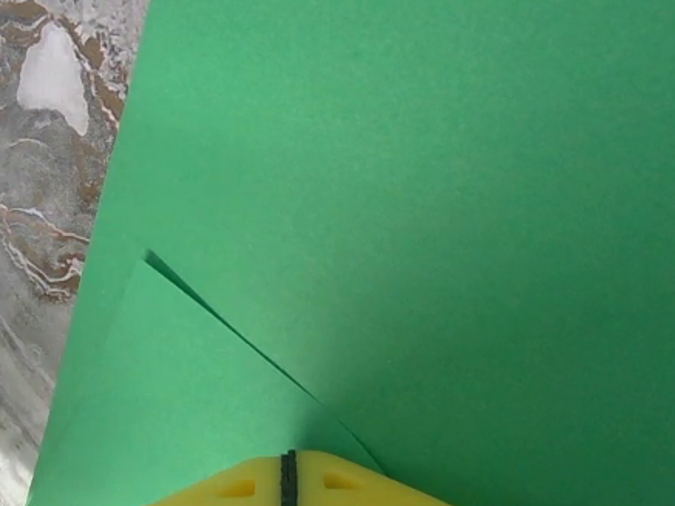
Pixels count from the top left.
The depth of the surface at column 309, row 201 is 8.7 centimeters.
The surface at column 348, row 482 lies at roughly 8.0 centimeters from the camera.
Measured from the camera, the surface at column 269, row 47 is 8.6 centimeters away.
